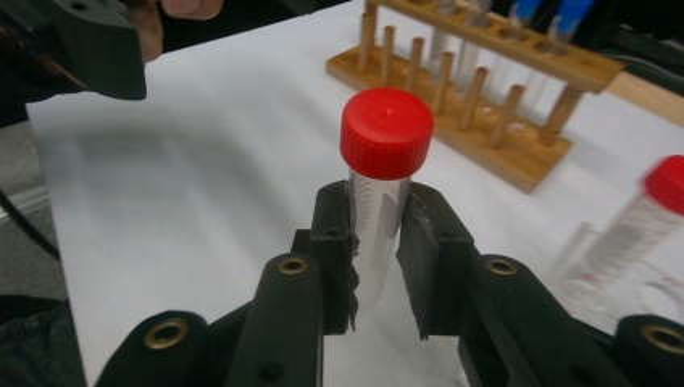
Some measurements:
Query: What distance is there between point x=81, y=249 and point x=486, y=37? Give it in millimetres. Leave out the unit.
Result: 334
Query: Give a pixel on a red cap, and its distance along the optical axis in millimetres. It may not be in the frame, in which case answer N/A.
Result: x=386, y=134, 62mm
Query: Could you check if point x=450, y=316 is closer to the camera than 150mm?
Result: Yes
